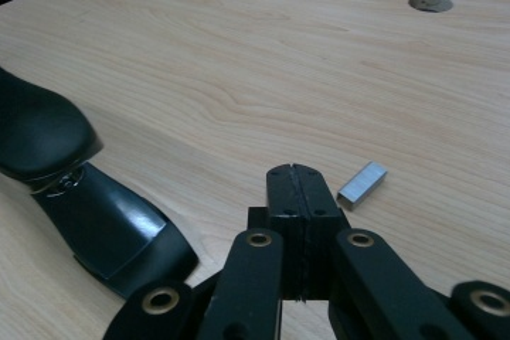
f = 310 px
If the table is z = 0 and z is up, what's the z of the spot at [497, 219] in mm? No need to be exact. It's 0 mm up.
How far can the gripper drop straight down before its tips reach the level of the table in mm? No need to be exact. I'd estimate 75 mm.
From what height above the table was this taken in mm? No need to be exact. It's 166 mm up.
